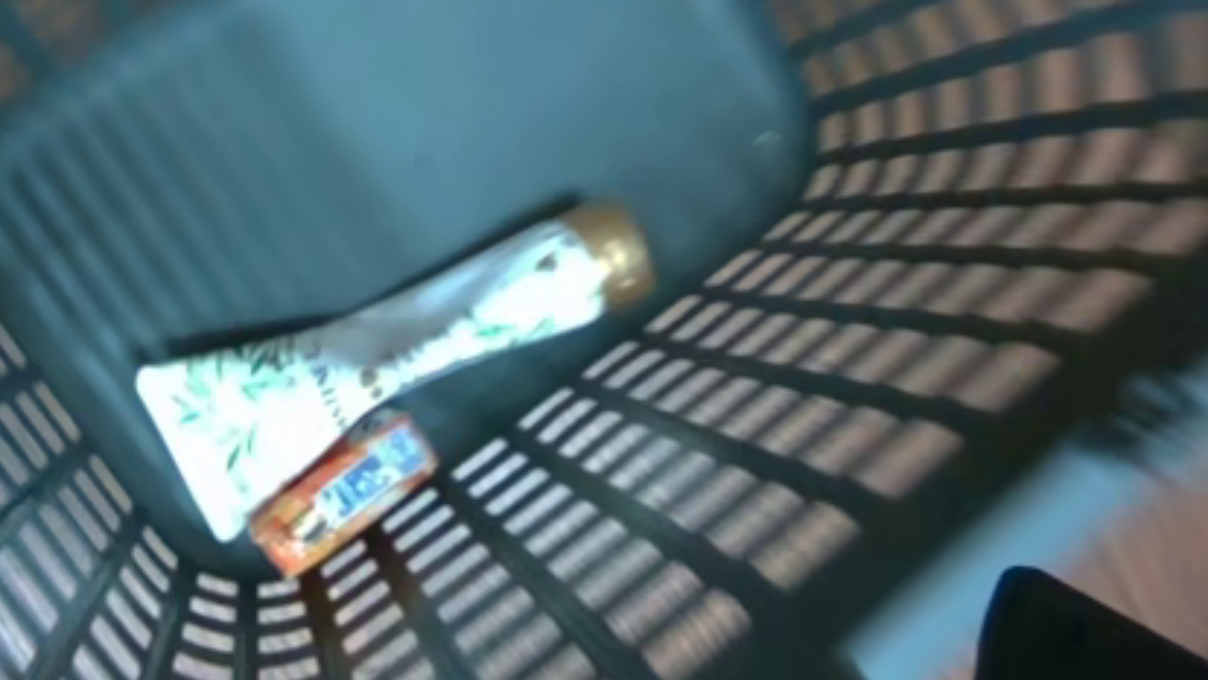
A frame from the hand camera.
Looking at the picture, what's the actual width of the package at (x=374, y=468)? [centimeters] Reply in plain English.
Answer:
3.1 cm
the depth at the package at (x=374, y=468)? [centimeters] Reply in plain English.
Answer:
It's roughly 37.1 cm from the lens.
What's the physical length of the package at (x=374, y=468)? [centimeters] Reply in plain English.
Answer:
It comes to about 7.3 cm.
